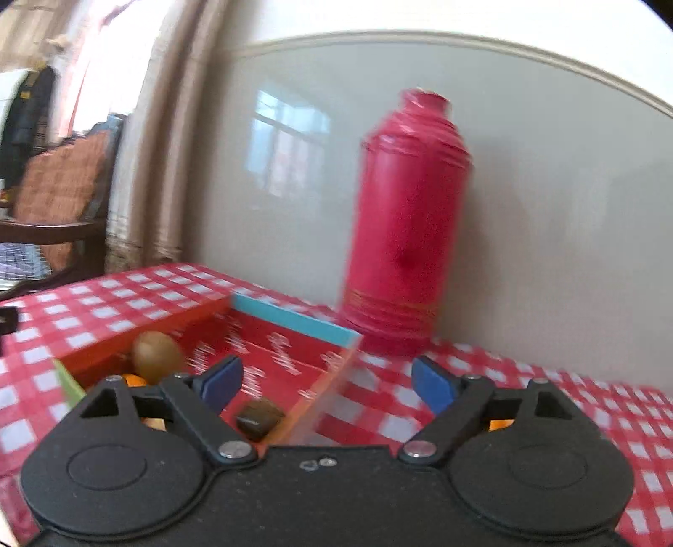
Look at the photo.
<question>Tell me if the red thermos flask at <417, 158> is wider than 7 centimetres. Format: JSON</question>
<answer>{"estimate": true}</answer>
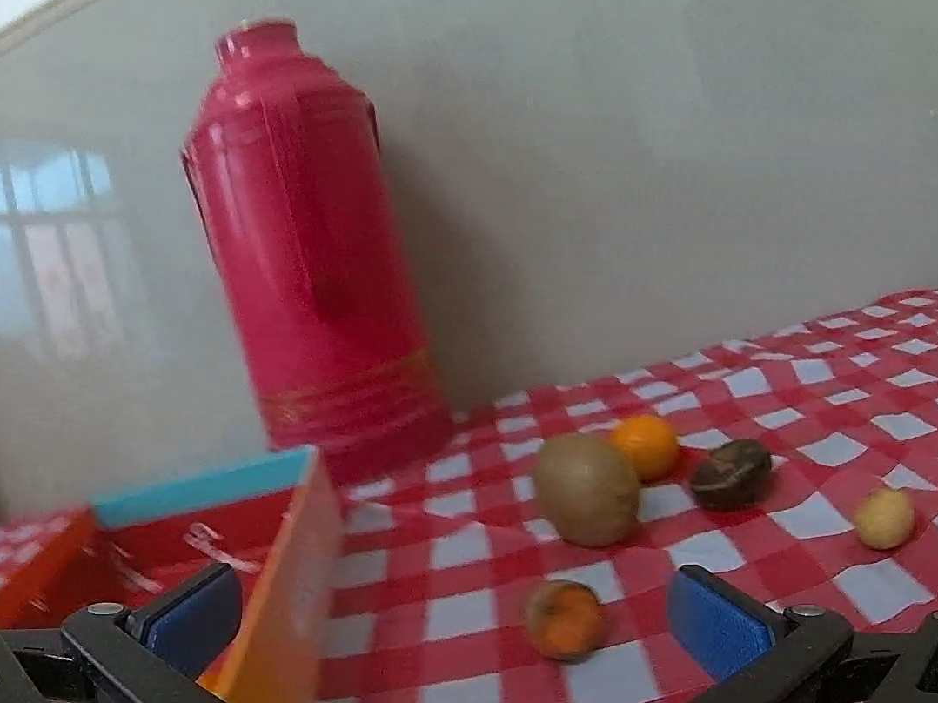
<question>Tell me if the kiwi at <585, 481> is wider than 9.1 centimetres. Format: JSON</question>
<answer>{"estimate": false}</answer>
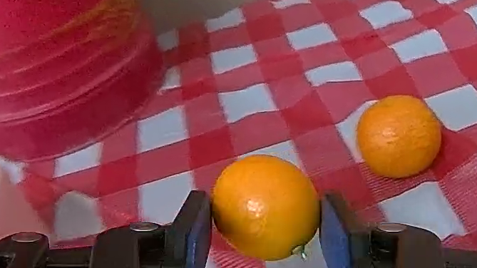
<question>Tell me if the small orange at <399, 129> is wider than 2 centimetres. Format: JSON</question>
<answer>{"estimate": true}</answer>
